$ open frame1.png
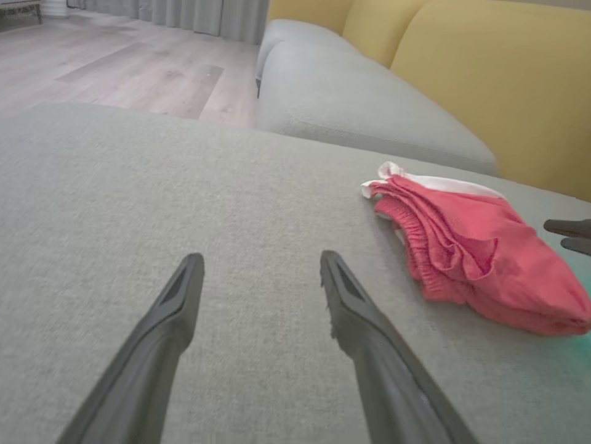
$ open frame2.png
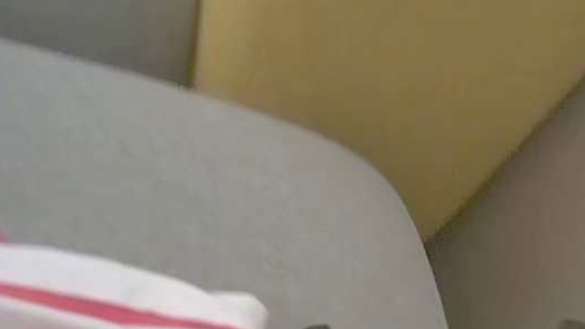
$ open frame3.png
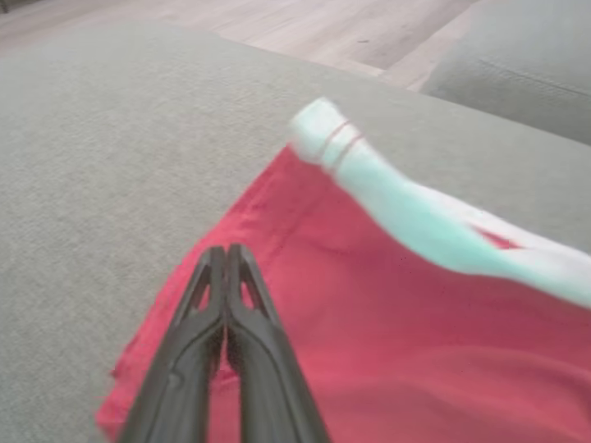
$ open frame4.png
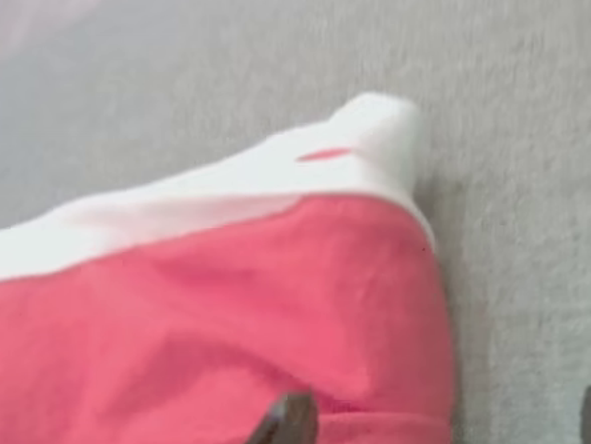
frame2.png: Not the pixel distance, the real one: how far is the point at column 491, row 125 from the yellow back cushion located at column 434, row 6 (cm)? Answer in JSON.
{"estimate_cm": 13.8}
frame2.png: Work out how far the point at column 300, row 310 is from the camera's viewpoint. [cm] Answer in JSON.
{"estimate_cm": 30.6}
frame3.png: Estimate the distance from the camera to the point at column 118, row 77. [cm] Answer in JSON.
{"estimate_cm": 33.7}
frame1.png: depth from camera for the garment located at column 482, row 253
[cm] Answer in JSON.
{"estimate_cm": 21.4}
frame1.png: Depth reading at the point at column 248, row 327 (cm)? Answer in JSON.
{"estimate_cm": 18.0}
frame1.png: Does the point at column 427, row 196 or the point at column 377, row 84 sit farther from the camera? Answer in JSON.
{"estimate": "point at column 377, row 84"}
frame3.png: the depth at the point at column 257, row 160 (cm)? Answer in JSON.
{"estimate_cm": 25.1}
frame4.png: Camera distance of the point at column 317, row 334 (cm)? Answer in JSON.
{"estimate_cm": 11.7}
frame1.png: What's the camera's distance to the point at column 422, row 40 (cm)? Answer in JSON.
{"estimate_cm": 132.1}
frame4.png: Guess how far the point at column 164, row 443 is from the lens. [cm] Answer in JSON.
{"estimate_cm": 12.0}
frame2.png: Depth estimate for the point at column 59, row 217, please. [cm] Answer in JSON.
{"estimate_cm": 29.5}
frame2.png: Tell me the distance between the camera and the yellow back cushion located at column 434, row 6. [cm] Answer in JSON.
{"estimate_cm": 42.0}
